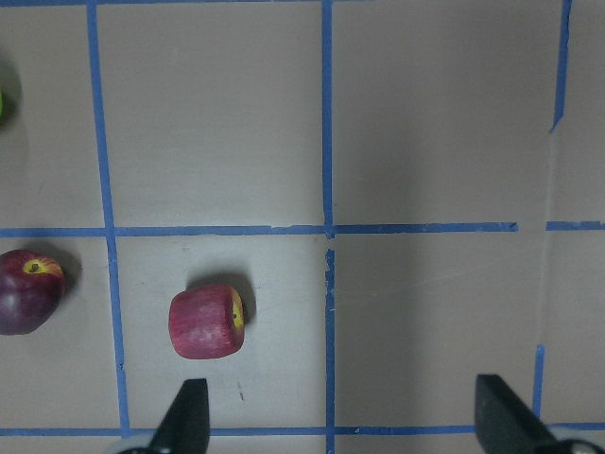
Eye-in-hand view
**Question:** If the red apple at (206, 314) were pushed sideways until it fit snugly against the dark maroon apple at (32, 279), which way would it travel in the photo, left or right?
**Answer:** Left.

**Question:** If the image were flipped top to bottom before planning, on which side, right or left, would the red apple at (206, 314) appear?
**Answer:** Left.

